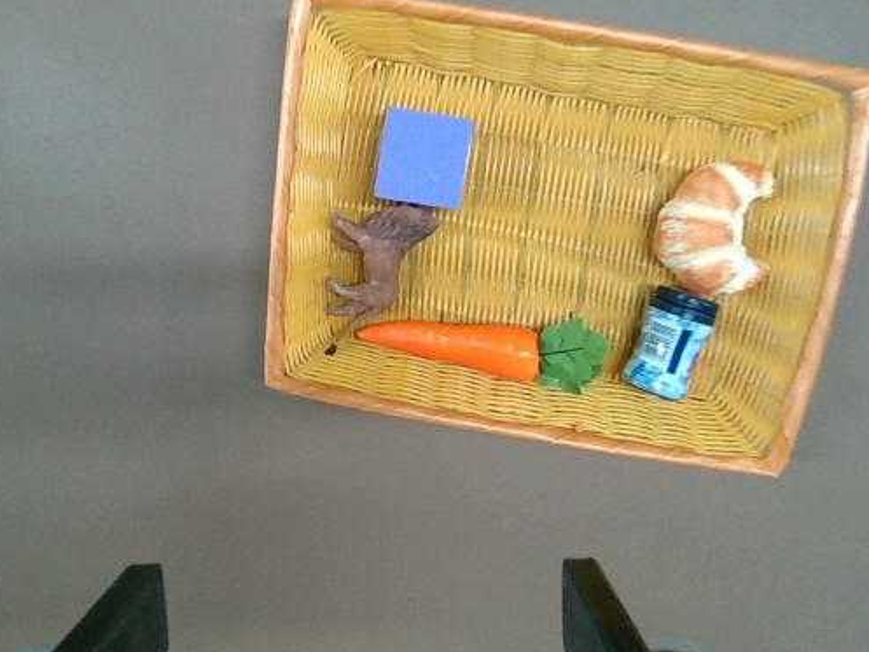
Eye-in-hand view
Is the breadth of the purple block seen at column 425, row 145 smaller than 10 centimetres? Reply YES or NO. YES.
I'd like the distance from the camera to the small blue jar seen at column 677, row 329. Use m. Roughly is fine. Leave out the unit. 0.49
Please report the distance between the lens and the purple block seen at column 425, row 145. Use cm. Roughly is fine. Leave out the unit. 46
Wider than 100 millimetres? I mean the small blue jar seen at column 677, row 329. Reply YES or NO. NO.
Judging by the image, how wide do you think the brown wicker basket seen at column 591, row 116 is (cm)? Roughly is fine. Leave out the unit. 39
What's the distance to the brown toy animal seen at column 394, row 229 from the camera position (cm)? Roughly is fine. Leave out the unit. 51
